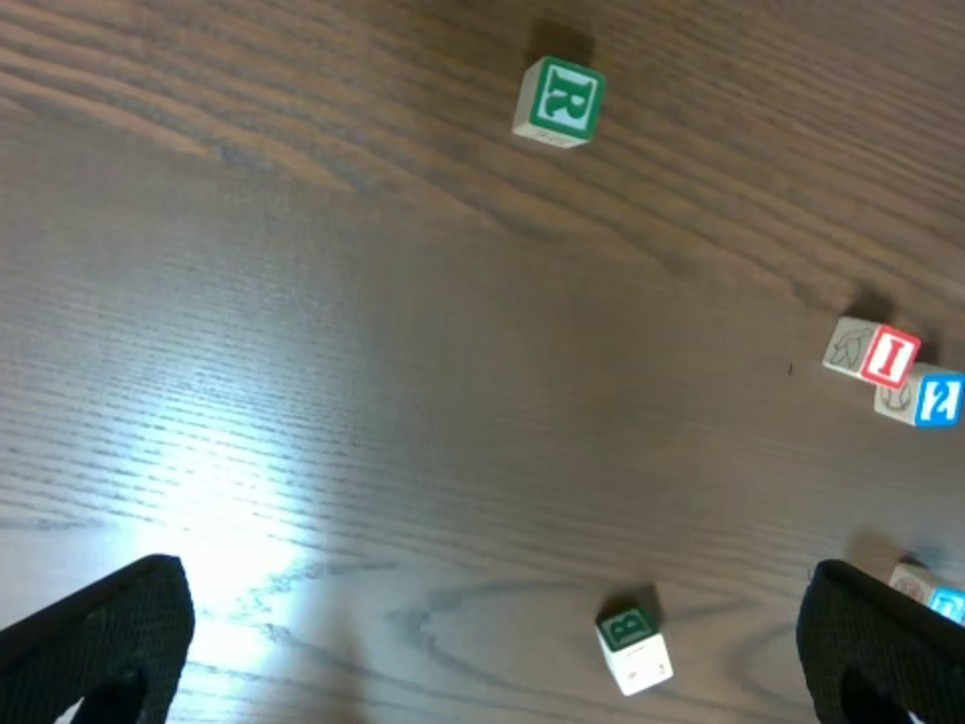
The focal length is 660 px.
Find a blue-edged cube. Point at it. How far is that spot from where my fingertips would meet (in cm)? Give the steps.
Where the fingertips would meet: pixel (482, 593), depth ≈ 9.5 cm
Blue-edged cube: pixel (923, 403), depth ≈ 35.6 cm
Forward = object depth − fingertip depth = 35.6 − 9.5 = 26.1 cm
Right of the fingertips ≈ 24.0 cm
Down from the fingertips ≈ -1.1 cm
Distance = √(forward² + right² + down²) = √(26.1² + 24.0² + (-1.1)²) = 35.5 cm
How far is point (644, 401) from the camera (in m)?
0.356
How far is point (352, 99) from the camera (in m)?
0.294
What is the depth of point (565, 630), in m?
0.378
